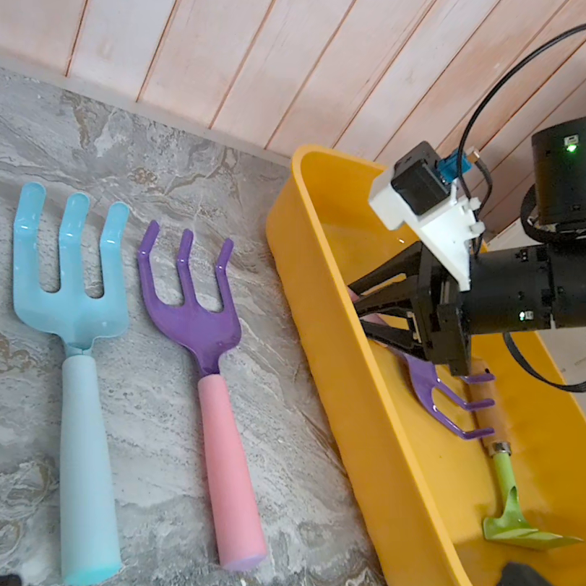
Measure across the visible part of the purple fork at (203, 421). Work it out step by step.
True size ≈ 20.0 cm
Edges: (183, 232), (219, 560)
Size in pixels = √((219 - 183)² + (560 - 232)²) = 330 px
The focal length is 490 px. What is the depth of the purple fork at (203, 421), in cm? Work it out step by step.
Depth = focal length × true size / size in pixels = 490 × 20.0 / 330 = 29.7 cm
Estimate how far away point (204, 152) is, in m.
0.436
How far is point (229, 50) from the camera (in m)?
0.439
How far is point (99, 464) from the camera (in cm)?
23.2
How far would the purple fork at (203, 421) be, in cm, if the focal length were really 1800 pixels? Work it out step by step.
Depth = focal length × true size / size in pixels = 1800 × 20.0 / 330 = 109.1 cm
